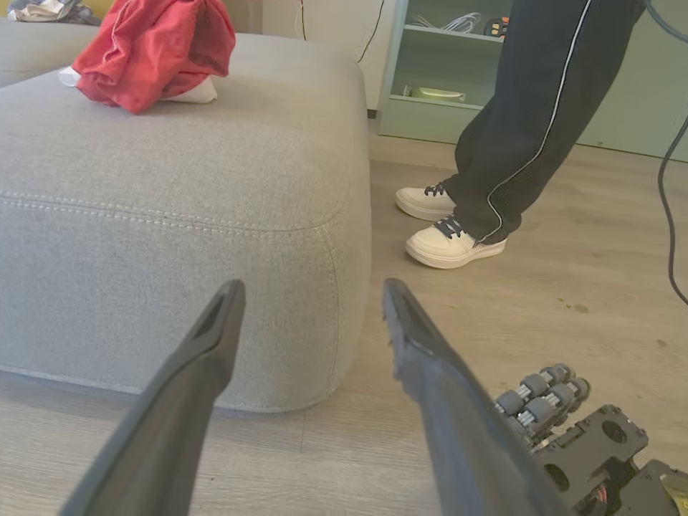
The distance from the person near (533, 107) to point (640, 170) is 140.9 cm.
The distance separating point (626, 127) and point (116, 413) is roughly 227.5 cm.
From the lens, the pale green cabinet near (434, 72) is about 150.3 cm away.
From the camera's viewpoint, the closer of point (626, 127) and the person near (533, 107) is the person near (533, 107).
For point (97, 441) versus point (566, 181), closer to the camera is point (97, 441).
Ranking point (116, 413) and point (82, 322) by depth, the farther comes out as point (116, 413).
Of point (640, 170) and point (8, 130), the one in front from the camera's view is point (8, 130).
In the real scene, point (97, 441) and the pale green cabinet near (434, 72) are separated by 165.3 cm, point to point.
